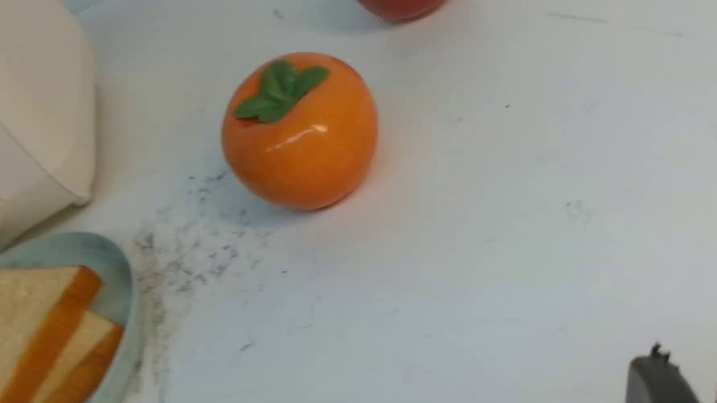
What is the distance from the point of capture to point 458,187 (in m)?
0.36

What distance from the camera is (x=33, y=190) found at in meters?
0.47

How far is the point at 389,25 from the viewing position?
51.8 centimetres

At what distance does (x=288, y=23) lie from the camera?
0.59 metres

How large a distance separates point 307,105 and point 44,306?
0.17m

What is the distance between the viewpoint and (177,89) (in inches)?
23.16

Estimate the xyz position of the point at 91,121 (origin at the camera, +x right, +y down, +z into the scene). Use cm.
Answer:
(-18.9, -5.6, 53.9)

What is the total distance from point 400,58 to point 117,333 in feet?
0.79

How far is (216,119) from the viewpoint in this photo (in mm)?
528

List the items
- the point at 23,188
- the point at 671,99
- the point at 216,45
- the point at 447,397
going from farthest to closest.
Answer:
the point at 216,45
the point at 23,188
the point at 671,99
the point at 447,397

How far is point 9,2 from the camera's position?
1.678ft

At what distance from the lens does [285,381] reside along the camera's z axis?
1.068 feet

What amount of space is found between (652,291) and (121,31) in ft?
2.00

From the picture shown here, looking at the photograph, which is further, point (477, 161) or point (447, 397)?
point (477, 161)

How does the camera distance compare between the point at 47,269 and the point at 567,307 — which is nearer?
the point at 567,307

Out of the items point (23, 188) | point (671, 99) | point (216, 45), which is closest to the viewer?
point (671, 99)

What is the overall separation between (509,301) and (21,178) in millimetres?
315

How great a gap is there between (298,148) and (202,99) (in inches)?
8.72

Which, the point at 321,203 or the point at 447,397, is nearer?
the point at 447,397

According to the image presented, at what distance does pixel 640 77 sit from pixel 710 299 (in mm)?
144

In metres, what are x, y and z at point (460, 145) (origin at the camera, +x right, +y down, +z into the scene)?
(0.055, -0.030, 0.388)

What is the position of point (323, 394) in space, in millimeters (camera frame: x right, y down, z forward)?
(-15, 82, 310)

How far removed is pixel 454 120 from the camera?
15.98 inches
